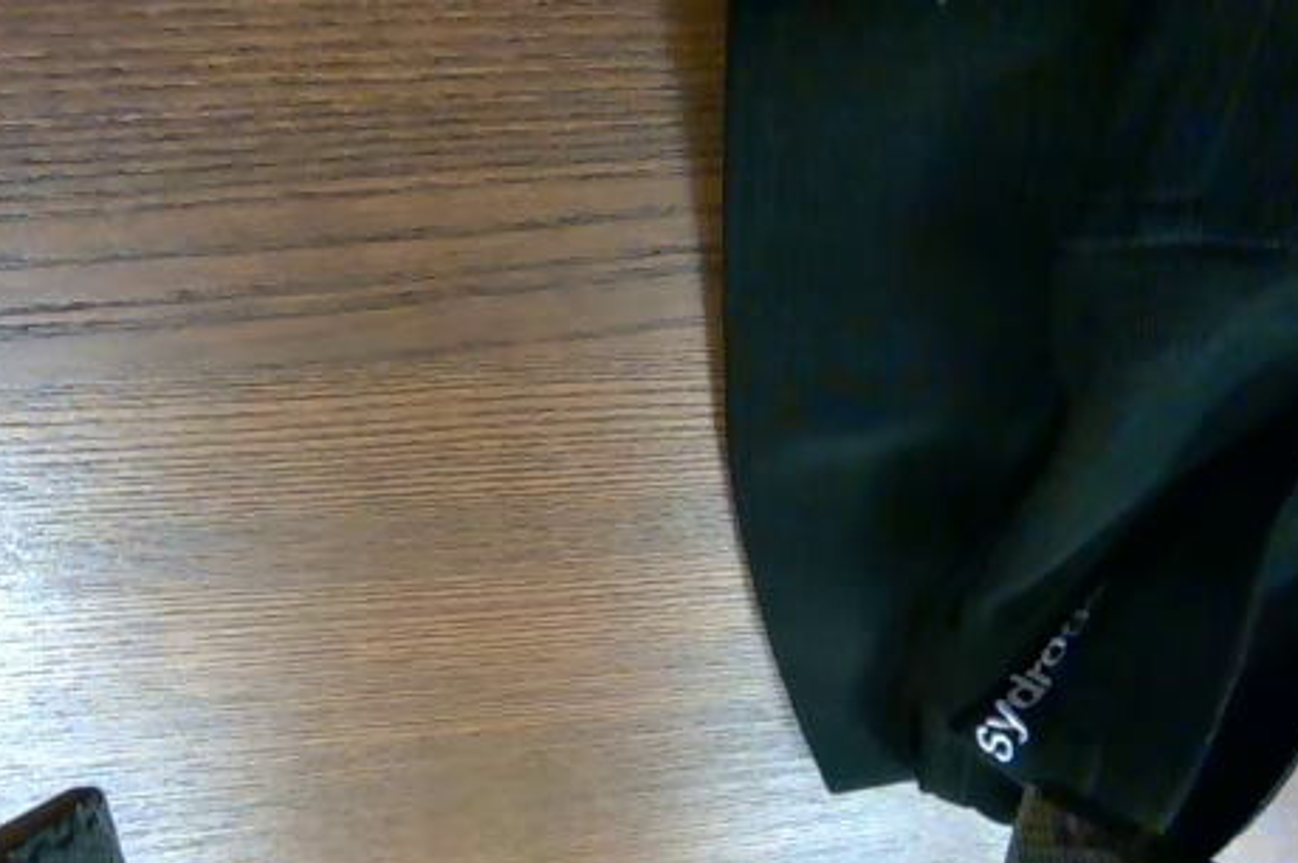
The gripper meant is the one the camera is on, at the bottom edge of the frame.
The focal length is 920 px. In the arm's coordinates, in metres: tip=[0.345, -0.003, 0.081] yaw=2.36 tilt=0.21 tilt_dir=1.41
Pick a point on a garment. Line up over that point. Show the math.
Garment: at (986, 156)
Where the gripper would land: (507, 398)
Gap right in the image ≈ 0.077 m
Gap up in the image ≈ 0.045 m
Image right, in the arm's axes = (cos(yaw), sin(yaw)) = (cos(2.36), sin(2.36)) = (-0.710, 0.704)
Image up, in the arm's axes = (-sin(yaw), cos(yaw)) = (-0.704, -0.710)
Move = gap right × image right + gap up × image up = 0.077 × (-0.710, 0.704) + 0.045 × (-0.704, -0.710) = (-0.086, 0.022) m
Goal = tip + move = (0.345, -0.003) + (-0.086, 0.022) = (0.259, 0.019) m
Length of the move = √((-0.086)² + 0.022²) = 0.089 m
Lined up to begin with (within 0.02 m)? 0.089 ≥ 0.02, so no
